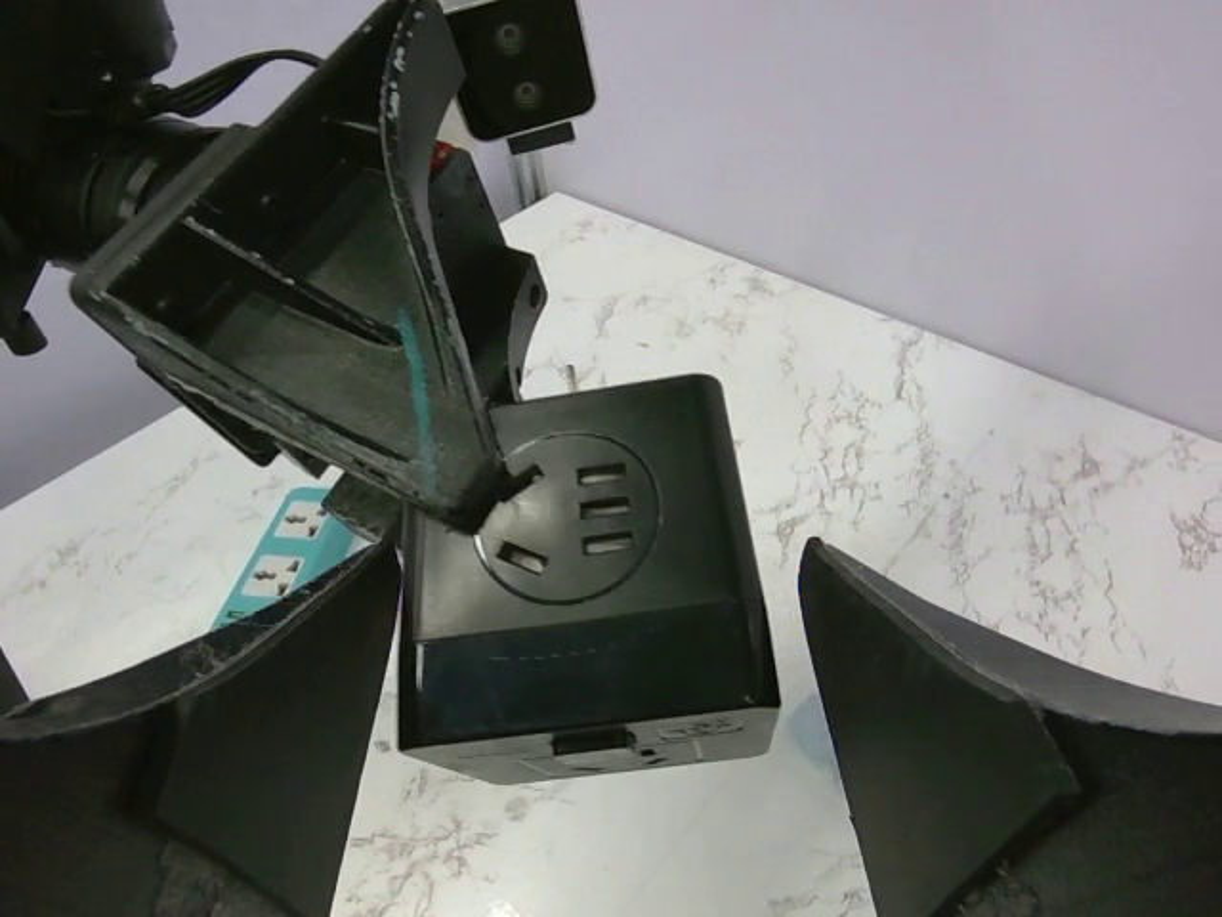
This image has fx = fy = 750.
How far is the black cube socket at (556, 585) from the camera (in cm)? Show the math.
Real size ~ 5.7 cm
Edge pixels: (405, 604), (754, 562)
Size in pixels = sqrt((754 - 405)**2 + (604 - 562)**2) = 352 px
Depth = focal length * real size / size in pixels = 750 * 5.7 / 352 = 12.1 cm
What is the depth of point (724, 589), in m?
0.116
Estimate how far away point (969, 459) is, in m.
0.569
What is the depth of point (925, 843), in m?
0.093
